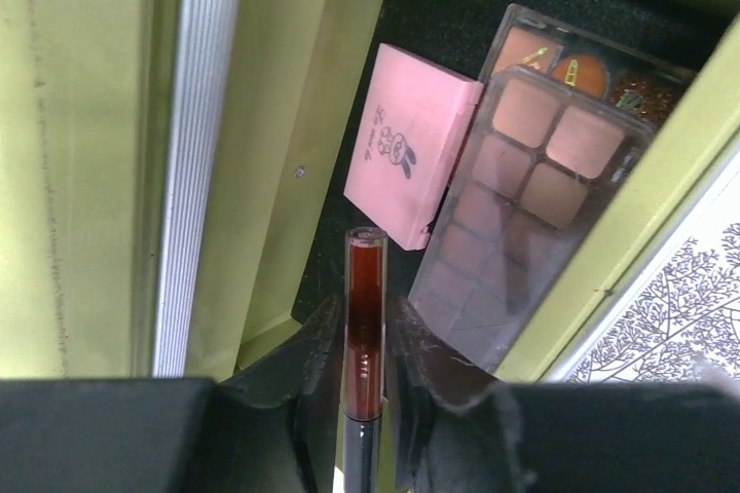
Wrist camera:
Query: Identify the pink compact and give its position relative to the camera as x, y, z in inches, using the axes x right, y down, z forward.
Result: 0.7, -2.3, 6.8
Query: Suppose the fingertips of the gripper sit at the origin. Along the camera axes, x right, y down, z forward, where is the eyeshadow palette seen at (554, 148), in inches?
Result: 2.4, -2.1, -0.2
